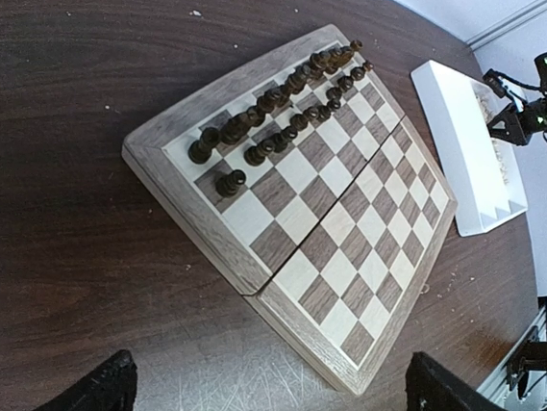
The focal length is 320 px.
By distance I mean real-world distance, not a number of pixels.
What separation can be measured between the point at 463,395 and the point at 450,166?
0.423m

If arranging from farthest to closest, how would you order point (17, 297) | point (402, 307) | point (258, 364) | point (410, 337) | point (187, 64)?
point (410, 337), point (402, 307), point (187, 64), point (258, 364), point (17, 297)

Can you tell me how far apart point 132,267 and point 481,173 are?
0.528 metres

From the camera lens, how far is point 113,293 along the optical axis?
20.0 cm

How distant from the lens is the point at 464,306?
39.7cm

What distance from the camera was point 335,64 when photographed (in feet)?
0.982

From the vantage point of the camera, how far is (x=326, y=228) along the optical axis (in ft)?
0.877

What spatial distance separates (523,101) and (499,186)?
0.569 feet

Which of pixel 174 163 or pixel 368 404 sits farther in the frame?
pixel 368 404

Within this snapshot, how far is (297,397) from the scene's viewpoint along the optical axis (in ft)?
0.811

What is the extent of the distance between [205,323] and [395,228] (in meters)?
0.205

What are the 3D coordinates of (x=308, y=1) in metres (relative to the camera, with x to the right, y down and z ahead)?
(0.047, -0.273, 0.374)

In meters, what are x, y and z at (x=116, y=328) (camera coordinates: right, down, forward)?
(-0.108, 0.085, 0.195)

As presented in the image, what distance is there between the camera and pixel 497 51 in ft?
2.180

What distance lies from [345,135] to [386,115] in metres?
0.082

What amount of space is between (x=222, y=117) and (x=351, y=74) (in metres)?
0.151

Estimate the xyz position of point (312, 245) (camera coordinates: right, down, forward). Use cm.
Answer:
(3.2, 3.2, 25.7)

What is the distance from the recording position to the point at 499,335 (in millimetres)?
446

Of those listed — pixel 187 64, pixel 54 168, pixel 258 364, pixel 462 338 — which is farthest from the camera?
pixel 462 338

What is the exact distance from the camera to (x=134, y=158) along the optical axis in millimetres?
206

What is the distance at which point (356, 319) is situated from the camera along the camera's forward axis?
26.3 centimetres

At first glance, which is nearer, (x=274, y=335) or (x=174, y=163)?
(x=174, y=163)

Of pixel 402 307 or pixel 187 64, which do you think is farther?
pixel 402 307
